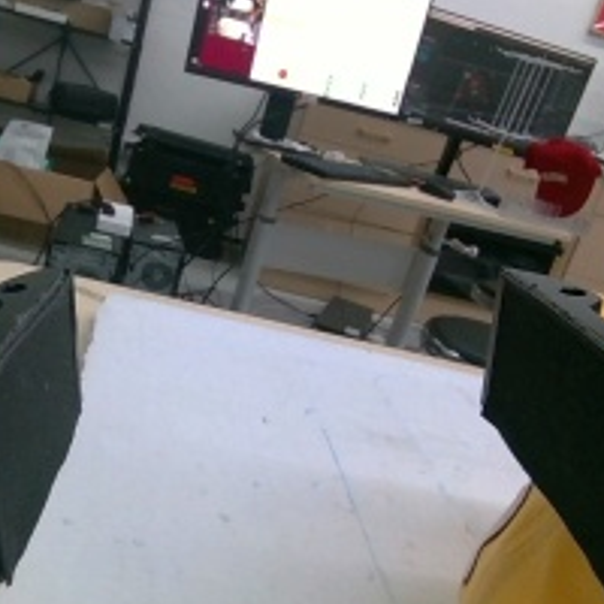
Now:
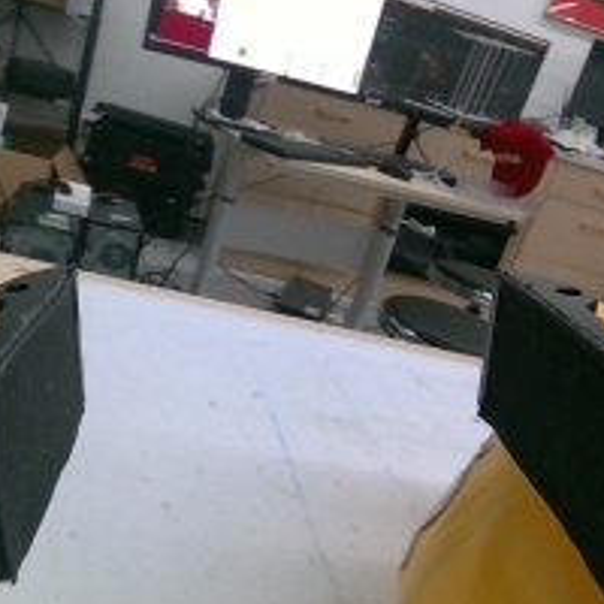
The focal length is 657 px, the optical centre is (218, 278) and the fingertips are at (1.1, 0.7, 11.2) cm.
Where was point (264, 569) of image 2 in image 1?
[322, 582]
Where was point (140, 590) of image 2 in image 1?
[202, 599]
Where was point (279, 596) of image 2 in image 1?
out of view
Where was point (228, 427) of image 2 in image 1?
[281, 442]
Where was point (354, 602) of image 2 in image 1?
out of view
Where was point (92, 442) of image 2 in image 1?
[149, 454]
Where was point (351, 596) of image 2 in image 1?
out of view
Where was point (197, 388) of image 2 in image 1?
[250, 404]
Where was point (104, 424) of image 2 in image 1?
[161, 437]
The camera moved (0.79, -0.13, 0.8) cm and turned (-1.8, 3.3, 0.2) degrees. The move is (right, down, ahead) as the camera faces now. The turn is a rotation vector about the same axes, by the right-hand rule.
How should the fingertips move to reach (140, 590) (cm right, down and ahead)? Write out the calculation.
Same point in image 1: (202, 599)
Lens distortion: small
Corrected for the turn = (202, 599) rotated by (1.8, -3.3, -0.2) degrees = (166, 575)
Disparity in x = 166 - 140 = 26 px
Pixels from centre = 166 - 218 = -52 px
Depth = (focal length × move right - pixels from centre × move ahead) / disparity = (657 × 0.79 - (-52) × 0.8) / 26 = (519.03 - (-41.6)) / 26 = 560.63 / 26 = 21.6 cm
Right of the camera = (x - centre x) × depth / focal length = (140 - 218) × 21.6 / 657 = -2.6 cm
Down from the camera = (y - centre y) × depth / focal length = (590 - 278) × 21.6 / 657 = 10.3 cm
Offset = (right, down, depth) - fingertips = (-2.6, 10.3, 21.6) - (1.1, 0.7, 11.2) = (-3.7, 9.6, 10.4) cm
If I closed now, would that point be between the fingertips? no
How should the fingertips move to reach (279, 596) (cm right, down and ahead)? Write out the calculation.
Same point in image 1: out of view, so can't triangulate
Depth ≈ 22.0 cm
Right of the camera = (x - centre x) × depth / focal length = (279 - 218) × 22.0 / 657 = 2.0 cm
Down from the camera = (y - centre y) × depth / focal length = (596 - 278) × 22.0 / 657 = 10.6 cm
Offset = (right, down, depth) - fingertips = (2.0, 10.6, 22.0) - (1.1, 0.7, 11.2) = (0.9, 9.9, 10.8) cm
If I closed now, would that point be between the fingertips? no
